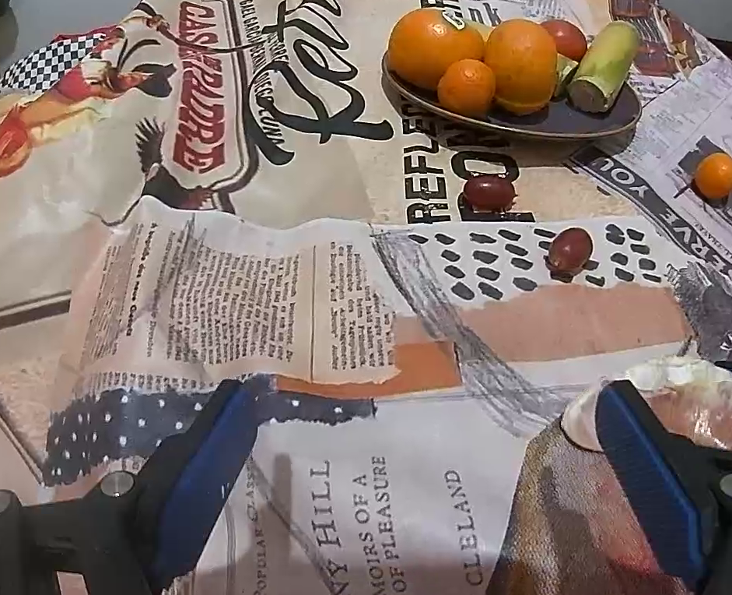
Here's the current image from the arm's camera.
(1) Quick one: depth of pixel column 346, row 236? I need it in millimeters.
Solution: ~241 millimeters
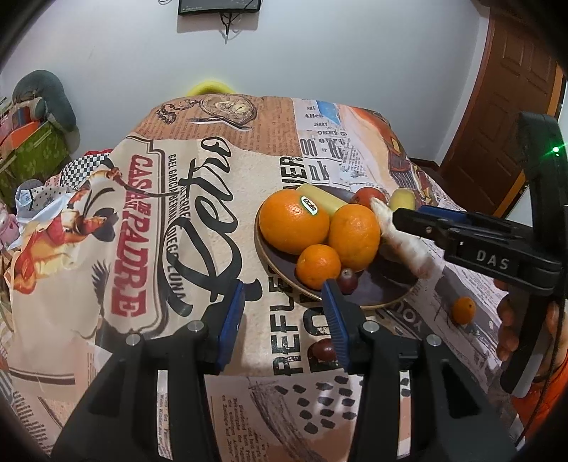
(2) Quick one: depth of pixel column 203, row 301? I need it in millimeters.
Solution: ~171 millimeters
